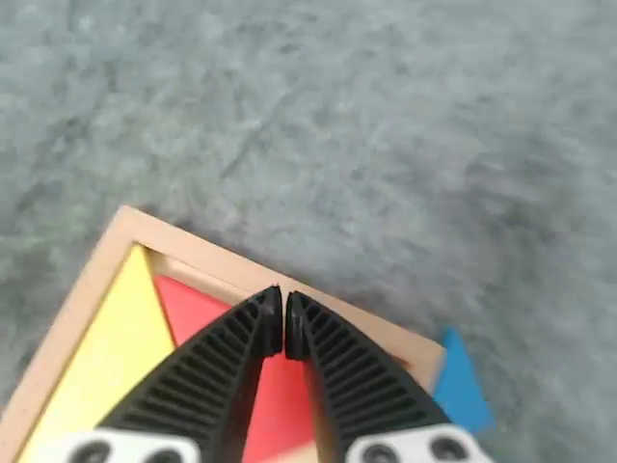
Give me the range from the camera to the large flat yellow triangle at (117, 358). Answer in centimeters.
Maybe 14.0 cm.

Give me the range from the camera to point (278, 211). Answer in centimeters.
Maybe 16.3 cm.

Give me the range from the camera to point (312, 60). Answer in centimeters.
Maybe 17.3 cm.

Give me the range from the camera to the grey carpet at (434, 116). Answer in centimeters.
Maybe 17.4 cm.

Give me the range from the camera to point (167, 52). Answer in centimeters.
Maybe 16.9 cm.

Give me the range from the camera to the square wooden tray at (107, 263). Answer in centimeters.
Maybe 14.6 cm.

Calculate the distance from the square wooden tray at (107, 263) to the large flat yellow triangle at (117, 358). Answer in centimeters.
Straight line: 3.1 cm.

